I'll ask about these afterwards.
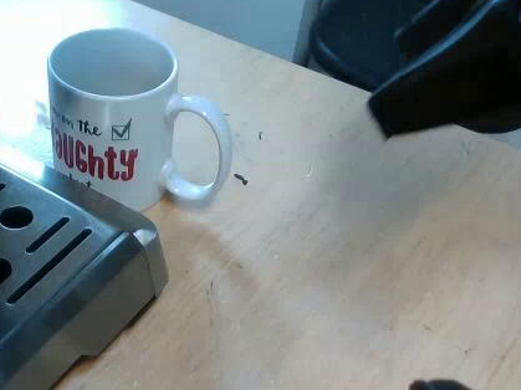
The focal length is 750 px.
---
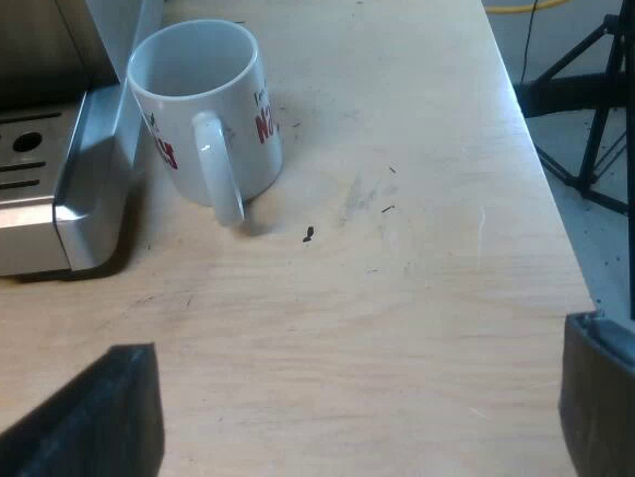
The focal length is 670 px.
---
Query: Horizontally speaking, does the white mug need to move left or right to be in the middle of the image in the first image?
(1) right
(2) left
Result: 1
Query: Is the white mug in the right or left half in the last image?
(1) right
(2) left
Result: 2
